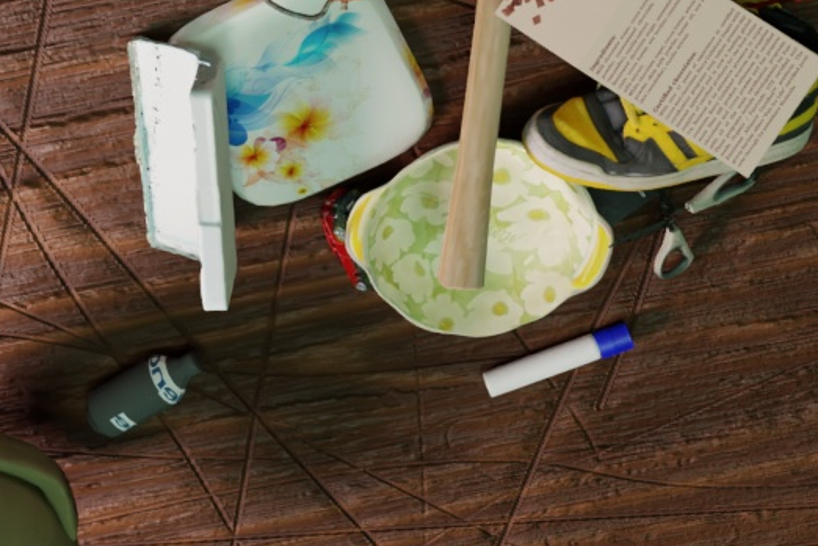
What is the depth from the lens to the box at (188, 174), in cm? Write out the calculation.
Edges: (185, 47), (205, 310)
Physical size across the line of sight ≈ 20.5 cm
Apparent size = √((205 - 185)² + (310 - 47)²) = 264 px
Focal length ≈ 1440 px
Distance from the camera = focal length × physical size / apparent size = 1440 × 20.5 / 264 = 111.8 cm
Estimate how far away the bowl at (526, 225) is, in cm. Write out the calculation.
Edges: (399, 315), (587, 190)
Physical size across the line of sight ≈ 18.5 cm
Apparent size = √((587 - 399)² + (315 - 190)²) = 226 px
Distance from the camera = focal length × physical size / apparent size = 1440 × 18.5 / 226 = 117.9 cm
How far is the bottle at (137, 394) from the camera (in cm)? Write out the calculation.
Edges: (88, 422), (198, 360)
Physical size across the line of sight ≈ 11.0 cm
Apparent size = √((198 - 88)² + (422 - 360)²) = 126 px
Distance from the camera = focal length × physical size / apparent size = 1440 × 11.0 / 126 = 125.7 cm
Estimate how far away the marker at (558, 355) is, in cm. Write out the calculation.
Edges: (485, 387), (631, 334)
Physical size across the line of sight ≈ 13.8 cm
Apparent size = √((631 - 485)² + (387 - 334)²) = 155 px
Distance from the camera = focal length × physical size / apparent size = 1440 × 13.8 / 155 = 128.2 cm
